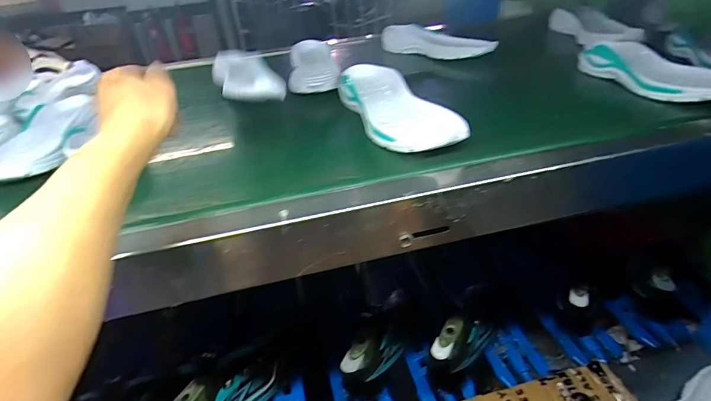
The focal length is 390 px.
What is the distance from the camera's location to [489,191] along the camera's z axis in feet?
1.422

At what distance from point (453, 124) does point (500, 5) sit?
2.522 feet

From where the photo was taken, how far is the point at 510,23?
1.068 meters

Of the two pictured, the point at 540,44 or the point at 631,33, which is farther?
the point at 540,44

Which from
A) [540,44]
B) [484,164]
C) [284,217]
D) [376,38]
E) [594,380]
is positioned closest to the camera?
[284,217]

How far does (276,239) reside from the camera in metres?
0.401

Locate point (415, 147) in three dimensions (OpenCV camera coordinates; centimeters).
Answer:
(7.1, -6.3, 46.2)

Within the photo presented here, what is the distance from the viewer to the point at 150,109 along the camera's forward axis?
352mm

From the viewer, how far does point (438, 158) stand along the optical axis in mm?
474

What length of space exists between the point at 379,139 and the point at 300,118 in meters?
0.208

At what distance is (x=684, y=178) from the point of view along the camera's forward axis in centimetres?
61.7

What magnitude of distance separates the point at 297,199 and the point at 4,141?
46.8 cm

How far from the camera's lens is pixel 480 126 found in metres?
1.053

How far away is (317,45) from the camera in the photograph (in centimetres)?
80.1

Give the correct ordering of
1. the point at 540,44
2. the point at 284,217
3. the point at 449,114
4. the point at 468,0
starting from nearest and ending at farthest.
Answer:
the point at 284,217 → the point at 449,114 → the point at 540,44 → the point at 468,0

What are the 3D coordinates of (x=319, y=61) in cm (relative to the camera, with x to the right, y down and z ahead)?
(-7.1, -26.9, 75.9)

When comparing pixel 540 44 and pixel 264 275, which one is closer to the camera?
pixel 264 275

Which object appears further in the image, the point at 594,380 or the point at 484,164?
the point at 594,380

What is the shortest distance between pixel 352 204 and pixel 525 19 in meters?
0.927

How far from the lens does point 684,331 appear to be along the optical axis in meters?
0.716

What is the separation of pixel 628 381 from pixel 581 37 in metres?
0.657

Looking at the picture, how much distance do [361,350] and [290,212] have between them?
321 millimetres

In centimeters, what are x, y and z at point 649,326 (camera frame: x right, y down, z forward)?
(54.5, 23.3, 72.2)
